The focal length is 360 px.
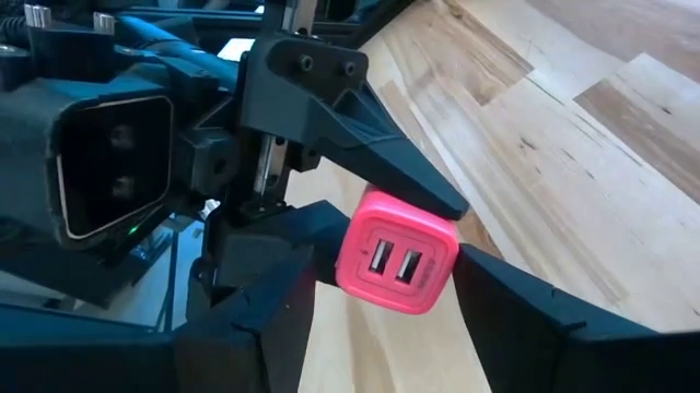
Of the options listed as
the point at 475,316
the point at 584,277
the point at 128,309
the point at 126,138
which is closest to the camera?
the point at 475,316

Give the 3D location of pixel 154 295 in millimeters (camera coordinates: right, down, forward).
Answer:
(-1231, 611, 2140)

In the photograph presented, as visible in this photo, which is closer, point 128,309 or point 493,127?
point 493,127

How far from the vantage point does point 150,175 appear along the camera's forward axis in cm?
12.9

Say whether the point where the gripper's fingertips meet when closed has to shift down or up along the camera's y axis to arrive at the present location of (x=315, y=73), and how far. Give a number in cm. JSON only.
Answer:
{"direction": "up", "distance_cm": 6.2}

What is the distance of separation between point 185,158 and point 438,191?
0.309 feet

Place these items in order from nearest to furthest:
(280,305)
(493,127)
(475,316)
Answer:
(280,305)
(475,316)
(493,127)

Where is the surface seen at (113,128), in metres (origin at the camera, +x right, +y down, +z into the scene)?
(-0.077, -0.021, 0.110)

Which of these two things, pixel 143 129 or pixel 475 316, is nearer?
pixel 475 316

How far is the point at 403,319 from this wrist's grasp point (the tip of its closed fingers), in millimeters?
135

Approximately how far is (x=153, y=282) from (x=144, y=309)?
0.557ft

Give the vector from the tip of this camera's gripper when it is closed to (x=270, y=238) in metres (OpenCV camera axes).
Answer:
(-0.044, -0.001, 0.030)

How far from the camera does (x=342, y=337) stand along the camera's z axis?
0.25m

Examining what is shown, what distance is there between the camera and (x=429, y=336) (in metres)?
0.21

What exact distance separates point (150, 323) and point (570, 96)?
2.38m

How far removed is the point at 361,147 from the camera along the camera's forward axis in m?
0.11

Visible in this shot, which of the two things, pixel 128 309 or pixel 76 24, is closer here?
pixel 76 24

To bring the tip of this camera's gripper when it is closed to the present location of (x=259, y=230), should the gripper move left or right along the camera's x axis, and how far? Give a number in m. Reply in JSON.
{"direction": "left", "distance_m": 0.050}

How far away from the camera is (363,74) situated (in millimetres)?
146

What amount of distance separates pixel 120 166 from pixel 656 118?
0.25 meters

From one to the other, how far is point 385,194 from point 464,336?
0.425ft

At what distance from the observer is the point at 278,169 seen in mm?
154

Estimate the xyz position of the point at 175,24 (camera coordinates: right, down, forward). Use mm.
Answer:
(-165, -155, 318)

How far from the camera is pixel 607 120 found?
20.4 cm

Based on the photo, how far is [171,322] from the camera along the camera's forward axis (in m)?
1.91

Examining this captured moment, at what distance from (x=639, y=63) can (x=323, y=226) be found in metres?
0.21

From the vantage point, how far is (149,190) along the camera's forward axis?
0.13 metres
